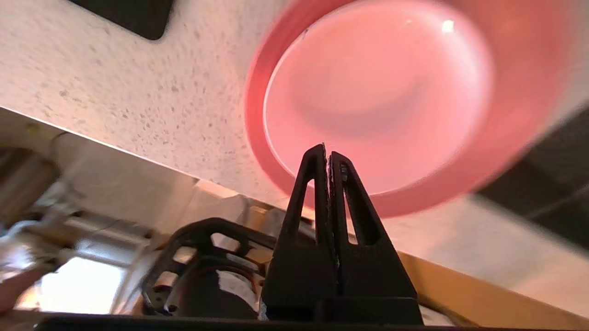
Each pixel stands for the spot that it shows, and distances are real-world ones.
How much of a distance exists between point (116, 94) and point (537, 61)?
0.931ft

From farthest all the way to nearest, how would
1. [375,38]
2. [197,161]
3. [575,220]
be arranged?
1. [575,220]
2. [197,161]
3. [375,38]

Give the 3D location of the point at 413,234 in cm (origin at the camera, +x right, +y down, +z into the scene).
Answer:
(13.0, 7.1, 33.2)

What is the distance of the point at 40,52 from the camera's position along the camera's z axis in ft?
0.60

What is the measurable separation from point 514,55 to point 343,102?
0.379 feet

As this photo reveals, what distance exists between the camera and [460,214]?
0.32m

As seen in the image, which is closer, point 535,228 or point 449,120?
point 449,120

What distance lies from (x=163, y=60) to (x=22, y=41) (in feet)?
0.27

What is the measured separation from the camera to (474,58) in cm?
19.4

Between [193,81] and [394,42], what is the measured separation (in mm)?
132

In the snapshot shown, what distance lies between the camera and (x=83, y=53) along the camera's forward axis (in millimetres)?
184

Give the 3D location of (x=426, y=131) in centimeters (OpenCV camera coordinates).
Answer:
(9.7, -2.9, 22.4)

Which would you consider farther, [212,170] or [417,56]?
[212,170]

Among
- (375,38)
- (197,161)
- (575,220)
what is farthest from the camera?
(575,220)

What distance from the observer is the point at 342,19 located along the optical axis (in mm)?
174

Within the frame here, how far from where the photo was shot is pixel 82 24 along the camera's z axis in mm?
174

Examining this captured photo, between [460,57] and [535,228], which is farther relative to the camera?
[535,228]

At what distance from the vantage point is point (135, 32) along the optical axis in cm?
17.1

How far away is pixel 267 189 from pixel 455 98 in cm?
16.7

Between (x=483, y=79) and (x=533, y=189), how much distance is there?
0.17 metres

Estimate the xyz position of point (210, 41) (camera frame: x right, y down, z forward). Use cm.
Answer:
(-5.3, -7.9, 18.2)

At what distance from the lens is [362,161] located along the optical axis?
23.3 cm

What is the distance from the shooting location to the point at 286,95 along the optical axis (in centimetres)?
20.4
